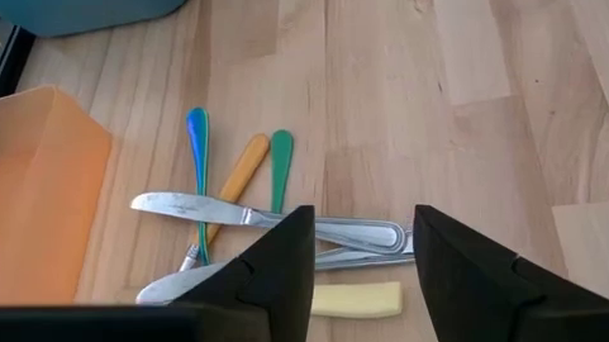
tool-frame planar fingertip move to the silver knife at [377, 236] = right by 2 cm and down by 8 cm
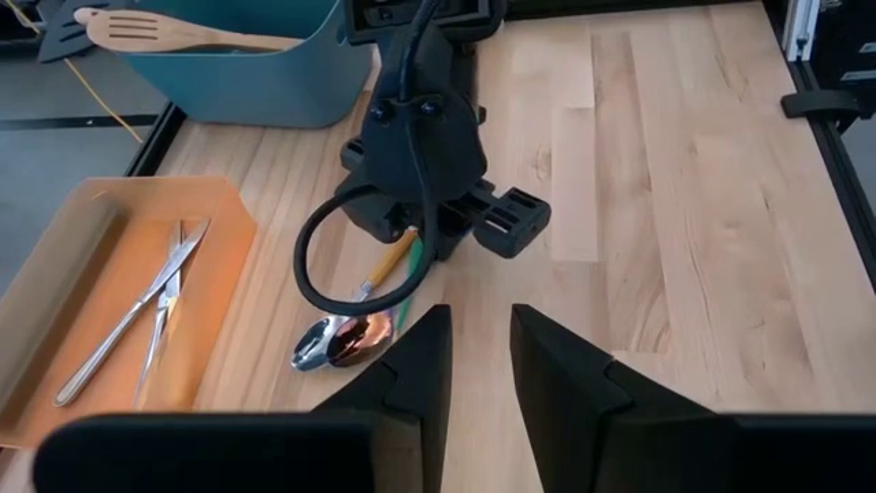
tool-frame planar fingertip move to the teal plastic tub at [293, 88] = left by 17 cm and up by 6 cm
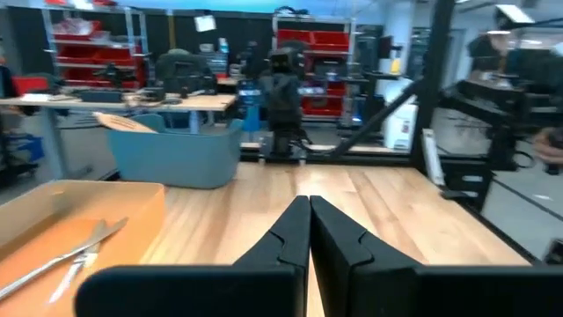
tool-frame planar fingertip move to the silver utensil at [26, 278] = left by 31 cm and down by 19 cm
